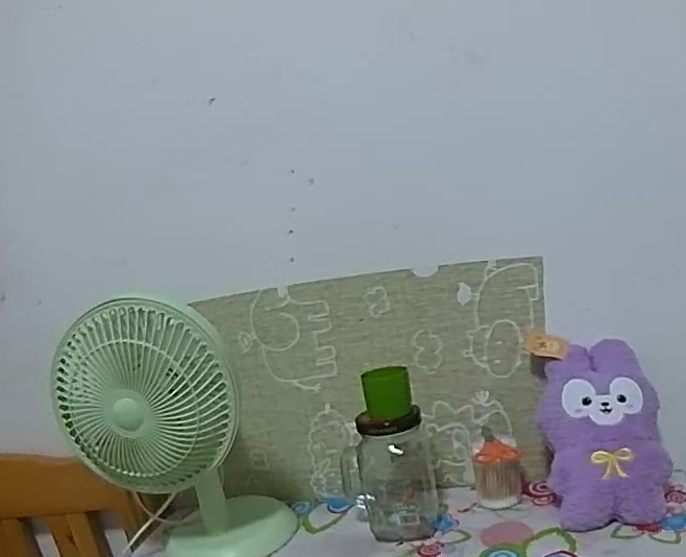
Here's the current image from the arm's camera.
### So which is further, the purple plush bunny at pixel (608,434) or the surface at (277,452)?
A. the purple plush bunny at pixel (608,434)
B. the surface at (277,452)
B. the surface at (277,452)

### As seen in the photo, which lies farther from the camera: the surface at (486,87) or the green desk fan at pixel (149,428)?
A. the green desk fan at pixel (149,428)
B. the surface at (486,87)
B. the surface at (486,87)

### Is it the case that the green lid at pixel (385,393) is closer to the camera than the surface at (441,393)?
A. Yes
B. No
A. Yes

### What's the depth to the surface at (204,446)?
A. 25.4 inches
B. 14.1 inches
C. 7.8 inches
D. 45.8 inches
A. 25.4 inches

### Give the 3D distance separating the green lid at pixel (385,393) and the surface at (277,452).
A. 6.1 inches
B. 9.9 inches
B. 9.9 inches

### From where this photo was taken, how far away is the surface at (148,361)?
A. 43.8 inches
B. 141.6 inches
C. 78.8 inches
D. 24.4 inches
D. 24.4 inches

